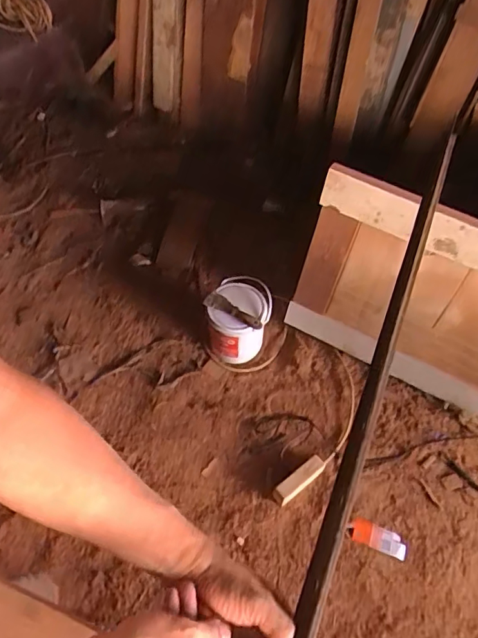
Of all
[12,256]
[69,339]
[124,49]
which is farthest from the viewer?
[124,49]

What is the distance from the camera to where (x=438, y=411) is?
4.894 feet

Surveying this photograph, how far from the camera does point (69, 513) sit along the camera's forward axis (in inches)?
16.51

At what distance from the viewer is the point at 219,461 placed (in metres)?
1.400

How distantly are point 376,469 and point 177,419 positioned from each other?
0.587m

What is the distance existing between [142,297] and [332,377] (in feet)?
2.204

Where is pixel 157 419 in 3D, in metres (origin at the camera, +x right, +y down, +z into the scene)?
(-0.250, 0.307, 1.515)

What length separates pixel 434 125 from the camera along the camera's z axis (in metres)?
2.242

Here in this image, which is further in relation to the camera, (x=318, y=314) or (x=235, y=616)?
(x=318, y=314)

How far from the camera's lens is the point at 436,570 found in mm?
1268

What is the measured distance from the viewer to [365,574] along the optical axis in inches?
50.39

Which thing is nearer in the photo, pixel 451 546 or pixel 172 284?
pixel 451 546

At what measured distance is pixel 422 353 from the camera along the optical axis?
1515mm

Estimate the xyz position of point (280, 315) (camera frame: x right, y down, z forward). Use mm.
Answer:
(140, -12, 1670)

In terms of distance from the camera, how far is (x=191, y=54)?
221.7 centimetres

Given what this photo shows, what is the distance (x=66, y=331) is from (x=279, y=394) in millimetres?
762

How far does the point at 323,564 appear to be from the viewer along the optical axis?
0.470 metres

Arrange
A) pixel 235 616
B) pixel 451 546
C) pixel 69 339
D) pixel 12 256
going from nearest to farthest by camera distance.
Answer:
pixel 235 616
pixel 451 546
pixel 69 339
pixel 12 256

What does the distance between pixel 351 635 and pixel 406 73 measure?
202.1cm

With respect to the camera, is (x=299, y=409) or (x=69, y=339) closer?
(x=299, y=409)

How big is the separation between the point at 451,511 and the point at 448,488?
6.1 centimetres

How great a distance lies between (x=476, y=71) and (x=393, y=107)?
457 millimetres

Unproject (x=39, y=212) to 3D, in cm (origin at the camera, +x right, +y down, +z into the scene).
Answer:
(-78.5, -42.0, 194.9)
